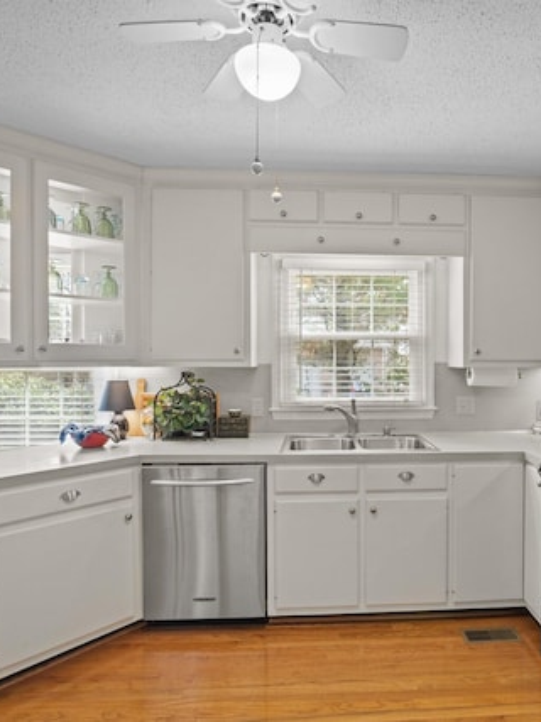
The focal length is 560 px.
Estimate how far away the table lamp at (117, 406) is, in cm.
310.7
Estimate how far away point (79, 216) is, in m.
2.857
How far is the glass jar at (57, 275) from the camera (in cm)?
275.0
